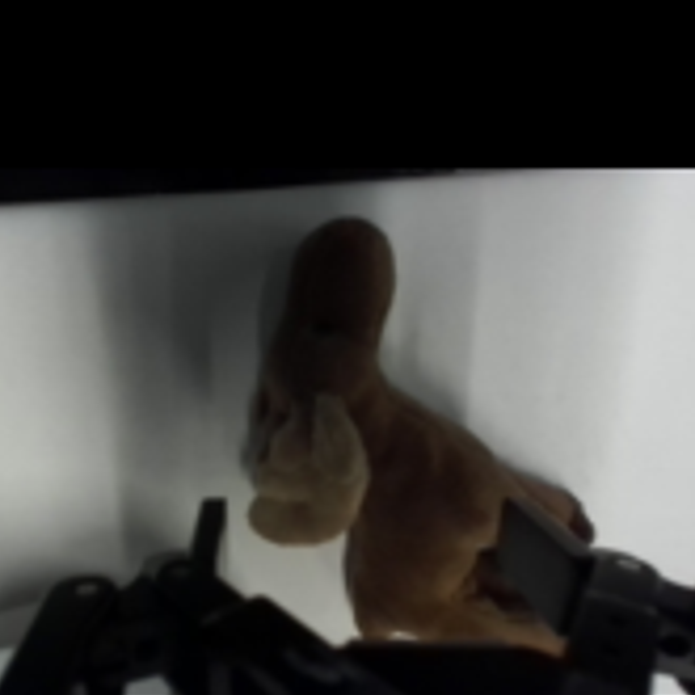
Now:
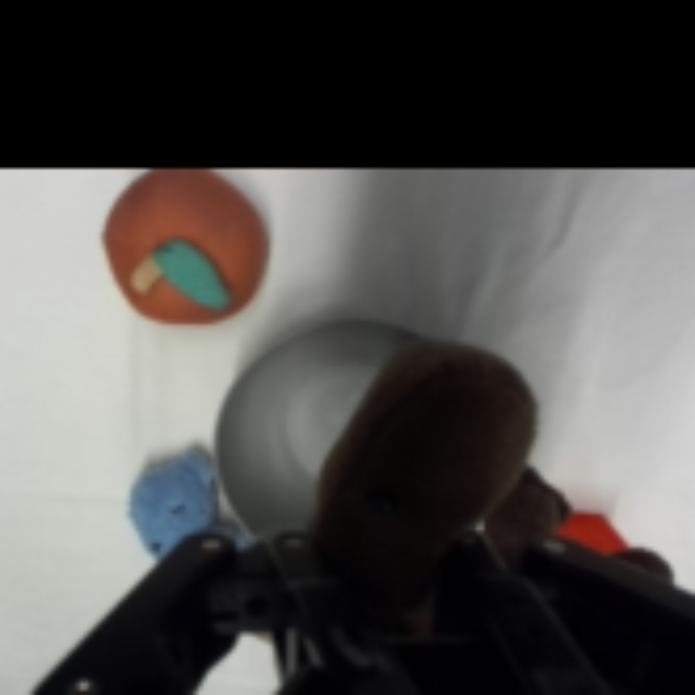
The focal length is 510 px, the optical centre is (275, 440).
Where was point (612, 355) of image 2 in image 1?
hidden
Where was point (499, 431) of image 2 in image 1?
on the gripper
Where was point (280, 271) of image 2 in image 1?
out of view
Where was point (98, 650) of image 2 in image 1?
on the gripper
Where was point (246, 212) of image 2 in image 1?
out of view
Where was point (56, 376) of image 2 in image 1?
out of view
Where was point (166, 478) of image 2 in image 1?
out of view
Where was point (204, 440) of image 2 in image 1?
out of view
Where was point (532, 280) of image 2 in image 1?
hidden
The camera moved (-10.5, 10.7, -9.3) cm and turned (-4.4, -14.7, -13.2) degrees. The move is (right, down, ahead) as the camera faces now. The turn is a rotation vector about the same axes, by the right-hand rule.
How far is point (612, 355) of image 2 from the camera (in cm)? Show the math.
In image 1: hidden, so can't triangulate
Estimated depth ~ 32.4 cm
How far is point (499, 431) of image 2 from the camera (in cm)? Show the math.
In image 1: it moves with the camera, so can't triangulate
Estimated depth ~ 10.2 cm
